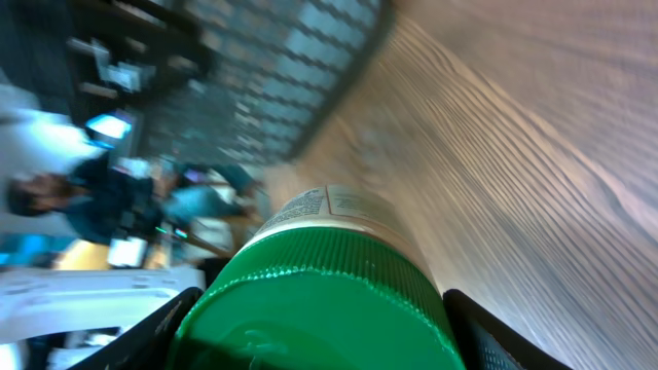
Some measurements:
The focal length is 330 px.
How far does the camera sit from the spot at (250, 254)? I'd say 0.076 m.
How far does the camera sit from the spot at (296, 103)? I'd say 0.491 m.
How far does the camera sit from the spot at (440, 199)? I'd say 0.340 m.
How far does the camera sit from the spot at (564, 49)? I'd say 0.263 m.
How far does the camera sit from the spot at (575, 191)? I'd say 0.242 m.
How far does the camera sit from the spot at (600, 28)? I'd say 0.245 m.
